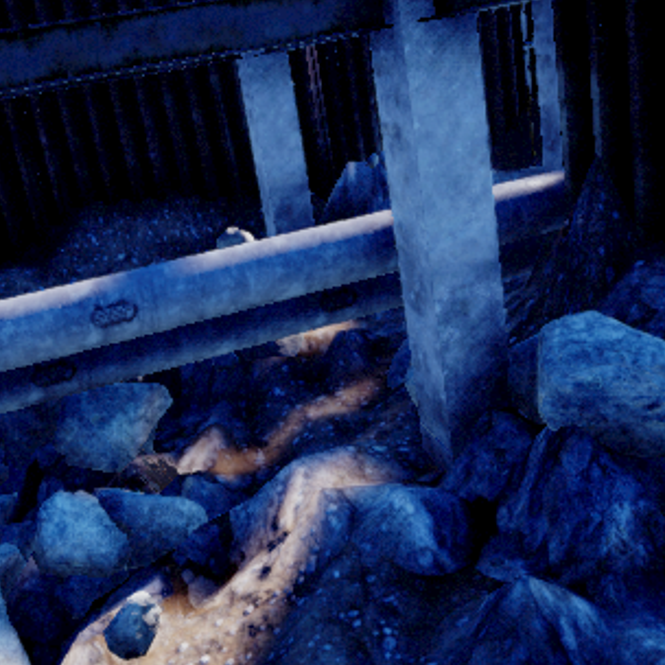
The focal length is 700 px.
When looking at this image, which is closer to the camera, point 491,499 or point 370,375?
point 491,499

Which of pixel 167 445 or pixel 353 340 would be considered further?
pixel 353 340

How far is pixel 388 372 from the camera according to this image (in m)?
8.67

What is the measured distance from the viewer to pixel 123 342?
7.53m

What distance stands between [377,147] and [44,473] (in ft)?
46.1

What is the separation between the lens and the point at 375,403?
27.7 feet

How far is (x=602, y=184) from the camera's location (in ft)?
22.2

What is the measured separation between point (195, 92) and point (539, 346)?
10560mm

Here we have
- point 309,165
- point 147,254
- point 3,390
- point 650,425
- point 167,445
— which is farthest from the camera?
point 309,165

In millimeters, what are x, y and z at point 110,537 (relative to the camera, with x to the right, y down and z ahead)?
(-1995, 1769, 6423)

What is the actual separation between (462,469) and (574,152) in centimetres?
360

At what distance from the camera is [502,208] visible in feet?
25.9

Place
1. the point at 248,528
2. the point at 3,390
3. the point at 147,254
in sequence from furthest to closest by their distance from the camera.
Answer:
the point at 147,254 > the point at 3,390 > the point at 248,528

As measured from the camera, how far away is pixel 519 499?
5308 millimetres

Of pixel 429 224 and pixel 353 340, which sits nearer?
pixel 429 224

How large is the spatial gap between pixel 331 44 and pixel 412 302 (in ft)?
46.5

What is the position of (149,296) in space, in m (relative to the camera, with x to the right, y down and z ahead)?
(-1.82, -0.39, 6.83)

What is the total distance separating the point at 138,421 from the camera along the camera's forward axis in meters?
8.08

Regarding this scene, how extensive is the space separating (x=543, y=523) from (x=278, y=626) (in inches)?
77.2

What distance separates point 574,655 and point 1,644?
173 inches

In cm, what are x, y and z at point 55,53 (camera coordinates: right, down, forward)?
(-185, -186, 433)

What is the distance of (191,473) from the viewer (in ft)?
25.1

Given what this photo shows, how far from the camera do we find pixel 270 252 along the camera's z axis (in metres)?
7.21
